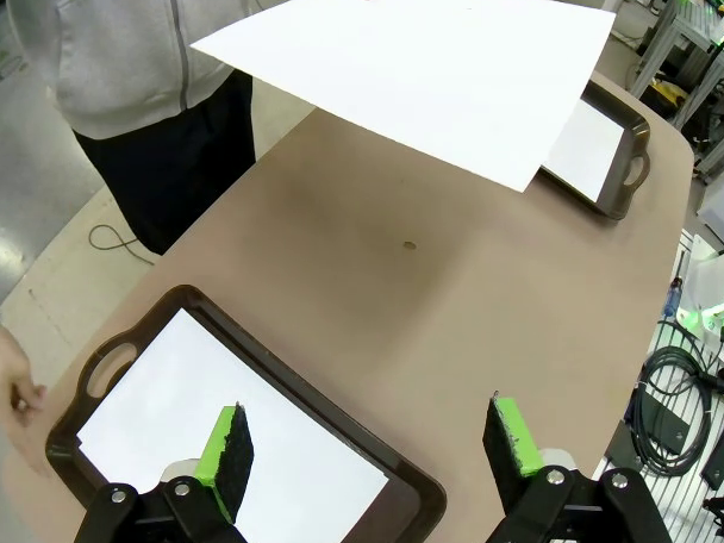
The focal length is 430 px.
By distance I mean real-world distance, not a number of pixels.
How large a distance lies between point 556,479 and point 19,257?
211.2 centimetres

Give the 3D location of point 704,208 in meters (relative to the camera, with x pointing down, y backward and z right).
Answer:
(-0.347, -1.680, 1.740)

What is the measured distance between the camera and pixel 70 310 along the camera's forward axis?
4.644 feet

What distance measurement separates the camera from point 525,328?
0.508 metres

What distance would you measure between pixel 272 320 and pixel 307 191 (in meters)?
0.185

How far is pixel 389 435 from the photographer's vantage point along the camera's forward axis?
1.466ft

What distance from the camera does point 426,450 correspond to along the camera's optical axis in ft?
1.449

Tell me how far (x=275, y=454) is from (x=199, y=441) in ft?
0.288

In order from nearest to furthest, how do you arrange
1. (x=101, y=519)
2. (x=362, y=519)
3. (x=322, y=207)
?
(x=101, y=519), (x=362, y=519), (x=322, y=207)

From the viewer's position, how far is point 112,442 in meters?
0.415

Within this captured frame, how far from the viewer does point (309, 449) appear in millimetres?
433

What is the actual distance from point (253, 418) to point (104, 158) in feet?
1.432

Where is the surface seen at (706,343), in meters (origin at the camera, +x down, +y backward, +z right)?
(0.135, -0.662, 0.700)

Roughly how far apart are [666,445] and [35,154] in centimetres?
268.0

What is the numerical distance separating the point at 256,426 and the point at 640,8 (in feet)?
13.602

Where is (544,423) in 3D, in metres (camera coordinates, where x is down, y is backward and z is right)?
(0.180, -0.461, 0.220)

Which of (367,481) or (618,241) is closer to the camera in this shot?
(367,481)

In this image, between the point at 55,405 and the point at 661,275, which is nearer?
the point at 55,405

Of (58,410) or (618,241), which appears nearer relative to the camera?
(58,410)

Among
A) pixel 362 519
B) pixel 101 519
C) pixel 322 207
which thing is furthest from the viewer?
pixel 322 207

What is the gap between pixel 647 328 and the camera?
520 mm

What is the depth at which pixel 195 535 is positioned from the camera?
2.99 inches

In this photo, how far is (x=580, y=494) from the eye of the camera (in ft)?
0.289
